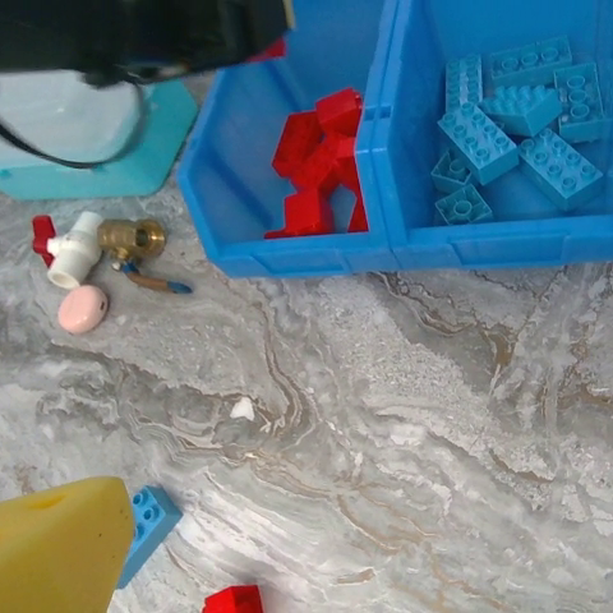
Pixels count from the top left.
Estimate the camera's range to the white valve. A rough figure will do. -> Around 49 cm.
need width of the pink disc
A rough figure will do. -> The pink disc: about 5 cm.
What is the Euclidean distance between the brass fitting near (132, 238) and the white valve near (68, 249)? A rough figure will do. -> About 8 cm, straight-line.
Which is at a greater distance from the camera, the blue lego or the brass fitting? -> The brass fitting is farther.
